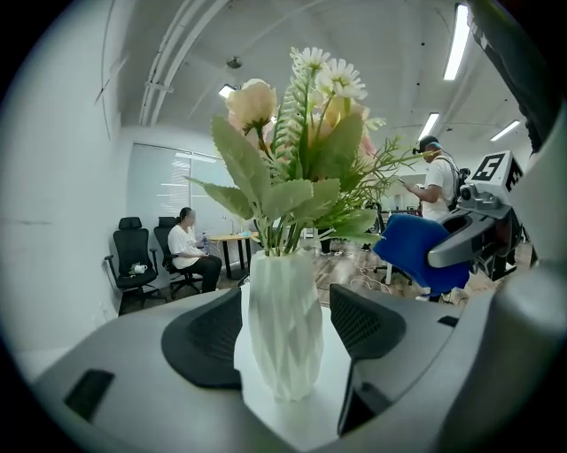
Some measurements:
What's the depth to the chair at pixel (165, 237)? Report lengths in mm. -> Close to 1624 millimeters.
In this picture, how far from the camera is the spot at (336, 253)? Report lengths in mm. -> Approximately 3411 millimeters.
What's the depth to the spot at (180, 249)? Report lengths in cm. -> About 153.9 centimeters from the camera.
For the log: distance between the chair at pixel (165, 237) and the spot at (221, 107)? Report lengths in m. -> Around 2.969 meters, point to point.
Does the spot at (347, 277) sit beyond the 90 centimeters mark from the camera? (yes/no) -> Yes.
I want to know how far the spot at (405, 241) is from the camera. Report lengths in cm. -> I'd say 13.7 centimeters.
